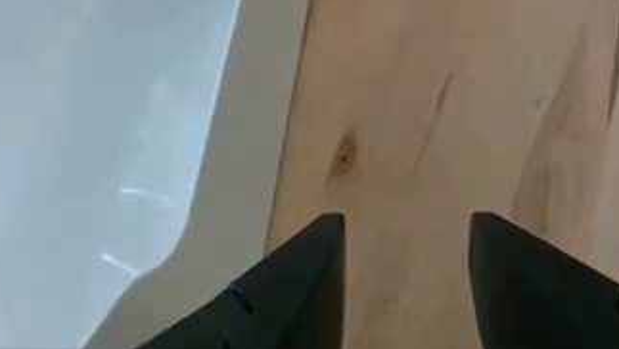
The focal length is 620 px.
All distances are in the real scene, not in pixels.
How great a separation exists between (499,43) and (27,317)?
20.0 centimetres

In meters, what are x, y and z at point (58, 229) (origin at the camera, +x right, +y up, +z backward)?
(-0.099, -0.021, -0.253)

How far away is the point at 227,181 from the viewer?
0.186 m

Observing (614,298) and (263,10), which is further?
(263,10)

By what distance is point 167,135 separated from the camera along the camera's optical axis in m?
0.255

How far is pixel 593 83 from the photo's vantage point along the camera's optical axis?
7.89 inches

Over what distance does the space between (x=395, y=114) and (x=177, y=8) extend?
0.120 meters

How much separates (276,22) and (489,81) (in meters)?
0.079

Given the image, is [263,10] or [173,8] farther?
[173,8]

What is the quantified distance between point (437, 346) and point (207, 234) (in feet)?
0.247

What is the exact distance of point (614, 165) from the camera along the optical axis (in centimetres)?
18.8

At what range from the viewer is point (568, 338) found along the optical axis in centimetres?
6.9

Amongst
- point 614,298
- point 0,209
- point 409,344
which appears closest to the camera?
point 614,298

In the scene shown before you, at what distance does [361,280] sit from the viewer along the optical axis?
202mm

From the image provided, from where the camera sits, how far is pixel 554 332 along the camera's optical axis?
7.2 cm

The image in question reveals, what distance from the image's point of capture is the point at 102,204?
25.2 centimetres

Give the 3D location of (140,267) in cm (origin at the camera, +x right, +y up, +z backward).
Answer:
(-6.1, -3.3, -23.3)

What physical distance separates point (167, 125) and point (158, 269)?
0.116 metres

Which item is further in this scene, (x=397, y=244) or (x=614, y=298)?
(x=397, y=244)

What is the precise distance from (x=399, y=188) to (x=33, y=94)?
171 mm

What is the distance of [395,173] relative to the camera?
21.3 cm

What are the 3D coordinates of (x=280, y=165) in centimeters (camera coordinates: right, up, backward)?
(-1.0, 0.4, -23.0)

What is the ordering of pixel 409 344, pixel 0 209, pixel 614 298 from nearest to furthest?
pixel 614 298 → pixel 409 344 → pixel 0 209
